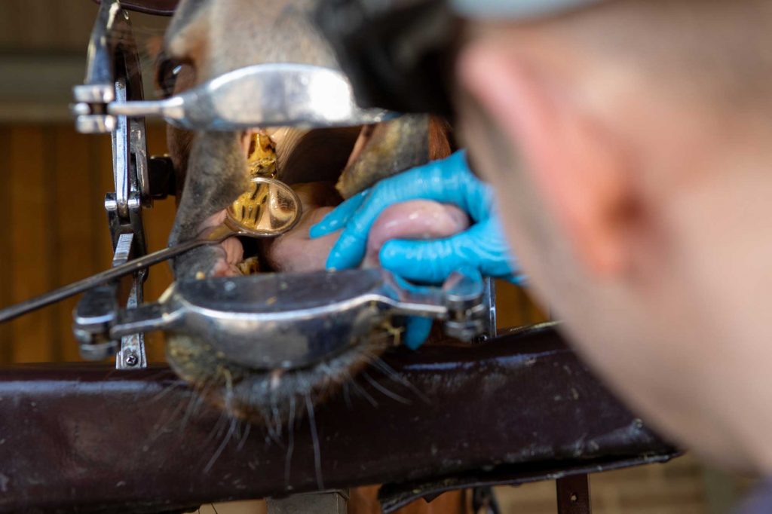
Please tell me the depth of the stainless steel instrument at (288, 314) as seen from the camera. No need to be exact. Answer: 73 centimeters
To pick up the blue latex glove at (421, 252), how wide is it across? No need to be exact. Answer: 10 centimeters
Estimate the distance from the camera to the blue latex glove at (421, 252). No need to be exact. Answer: 83 centimeters
